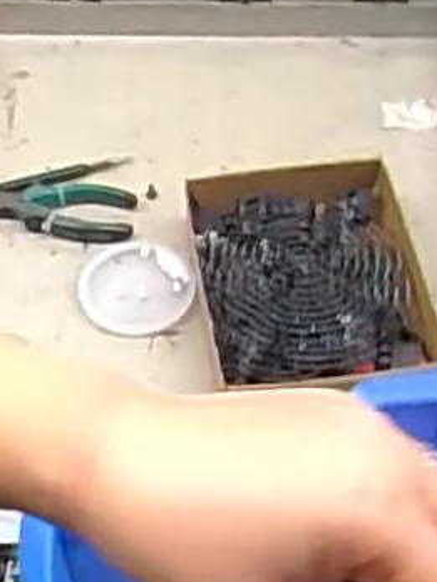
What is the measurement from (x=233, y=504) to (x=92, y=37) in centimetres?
80.2

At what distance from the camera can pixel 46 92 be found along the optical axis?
95.3cm

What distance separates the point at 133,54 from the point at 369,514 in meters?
0.802

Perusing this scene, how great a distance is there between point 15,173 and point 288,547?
667 millimetres

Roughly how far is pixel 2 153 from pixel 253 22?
27.3cm

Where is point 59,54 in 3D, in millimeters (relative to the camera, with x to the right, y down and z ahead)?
(-152, -226, 977)

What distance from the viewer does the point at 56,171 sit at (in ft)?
2.825

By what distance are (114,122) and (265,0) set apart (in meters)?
0.190

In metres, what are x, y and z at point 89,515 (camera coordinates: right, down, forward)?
(-0.033, 0.059, 0.258)

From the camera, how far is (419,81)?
0.941 m

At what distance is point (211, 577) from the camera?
0.247 m

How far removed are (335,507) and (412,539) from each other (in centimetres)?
2.0

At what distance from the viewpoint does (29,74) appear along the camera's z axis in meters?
0.954

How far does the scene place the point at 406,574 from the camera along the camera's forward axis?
0.788ft

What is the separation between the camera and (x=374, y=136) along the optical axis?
90.5 centimetres

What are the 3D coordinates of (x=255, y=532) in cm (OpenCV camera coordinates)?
(0.9, 5.9, 24.3)

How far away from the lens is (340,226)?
0.796 m

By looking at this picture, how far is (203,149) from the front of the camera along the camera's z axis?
2.946 feet
